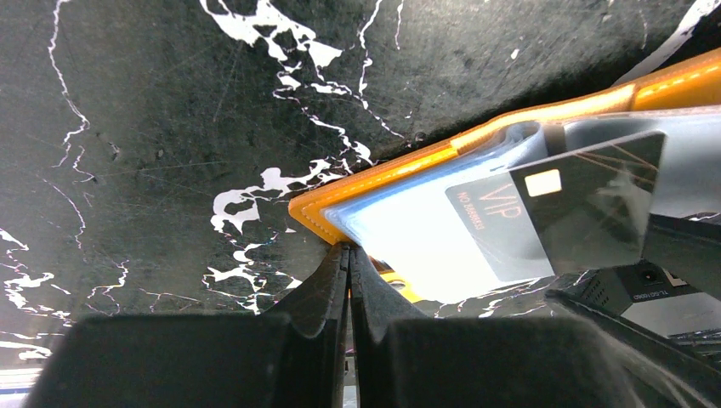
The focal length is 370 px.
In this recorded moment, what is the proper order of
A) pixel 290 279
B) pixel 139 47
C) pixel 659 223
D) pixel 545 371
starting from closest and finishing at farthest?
pixel 545 371 < pixel 139 47 < pixel 659 223 < pixel 290 279

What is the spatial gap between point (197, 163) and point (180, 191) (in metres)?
0.02

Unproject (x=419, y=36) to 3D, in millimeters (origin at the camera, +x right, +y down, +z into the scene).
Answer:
(14, -37, 79)

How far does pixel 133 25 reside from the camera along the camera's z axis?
0.07m

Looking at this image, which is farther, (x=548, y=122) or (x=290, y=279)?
(x=290, y=279)

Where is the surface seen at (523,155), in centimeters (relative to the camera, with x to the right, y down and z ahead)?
(4.5, -1.4, 9.8)

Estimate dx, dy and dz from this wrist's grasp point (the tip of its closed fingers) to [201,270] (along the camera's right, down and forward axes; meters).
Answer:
(-0.064, 0.010, 0.010)

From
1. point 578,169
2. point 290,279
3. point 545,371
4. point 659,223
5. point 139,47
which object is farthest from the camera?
point 290,279

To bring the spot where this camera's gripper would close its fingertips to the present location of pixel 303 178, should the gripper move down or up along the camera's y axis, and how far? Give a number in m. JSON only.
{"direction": "up", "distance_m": 0.027}

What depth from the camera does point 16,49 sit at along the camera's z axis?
0.239 feet

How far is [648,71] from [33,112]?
0.15 meters

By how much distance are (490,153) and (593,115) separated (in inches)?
1.02

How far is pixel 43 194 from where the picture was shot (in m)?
0.11

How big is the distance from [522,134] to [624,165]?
0.03 metres

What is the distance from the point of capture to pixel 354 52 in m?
0.08

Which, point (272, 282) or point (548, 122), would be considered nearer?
point (548, 122)

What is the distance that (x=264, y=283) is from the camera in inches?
6.96

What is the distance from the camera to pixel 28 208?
0.11 m

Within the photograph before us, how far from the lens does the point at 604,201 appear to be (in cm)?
10.6

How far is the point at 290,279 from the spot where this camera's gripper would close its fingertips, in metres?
0.04

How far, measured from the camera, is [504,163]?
99mm

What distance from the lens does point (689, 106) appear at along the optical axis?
0.09m

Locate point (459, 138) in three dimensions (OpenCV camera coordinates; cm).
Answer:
(2.9, -1.9, 10.2)

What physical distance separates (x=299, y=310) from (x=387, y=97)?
55mm

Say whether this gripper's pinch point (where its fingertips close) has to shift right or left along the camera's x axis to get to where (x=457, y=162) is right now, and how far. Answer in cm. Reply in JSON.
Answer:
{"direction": "right", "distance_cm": 3.2}

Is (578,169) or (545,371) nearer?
(545,371)
